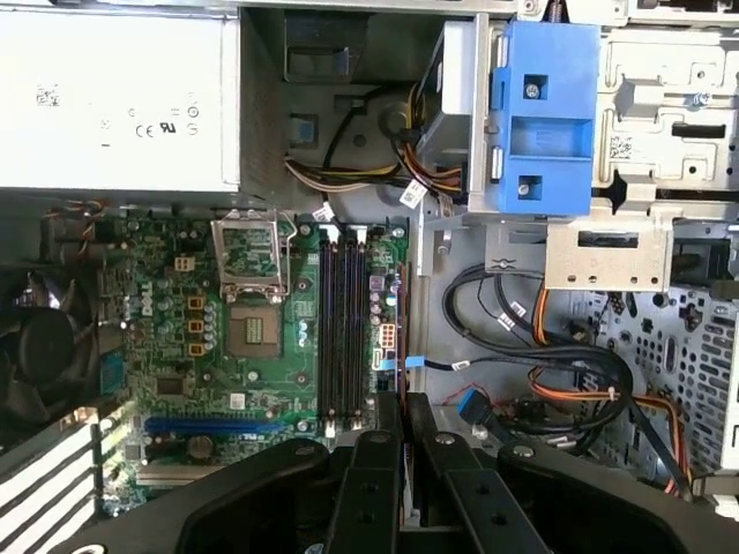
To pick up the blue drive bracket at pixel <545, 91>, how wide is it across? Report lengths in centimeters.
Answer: 4.4 cm.
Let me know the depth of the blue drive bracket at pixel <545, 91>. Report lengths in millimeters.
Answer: 198 mm.
